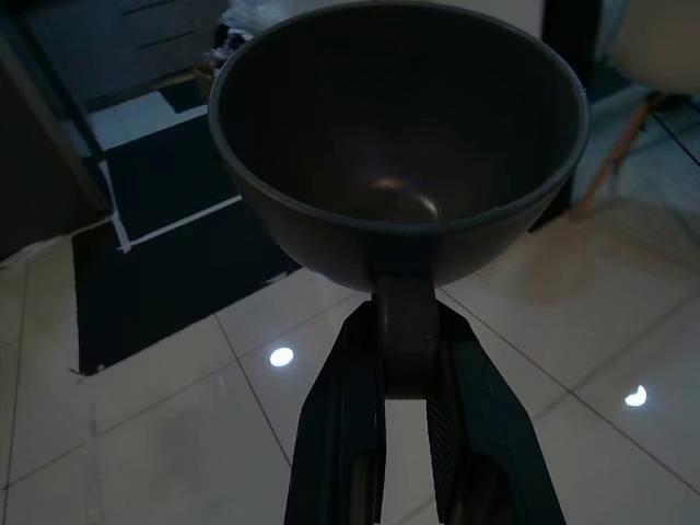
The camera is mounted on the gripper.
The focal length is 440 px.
What's nearer the camera in this picture, the surface at [347, 137] or the surface at [232, 333]?
the surface at [347, 137]
What's the z-distance of the bowl near [396, 142] from the camera?
16.0cm
Please report the distance between the lens and the surface at [377, 403].
7.2cm
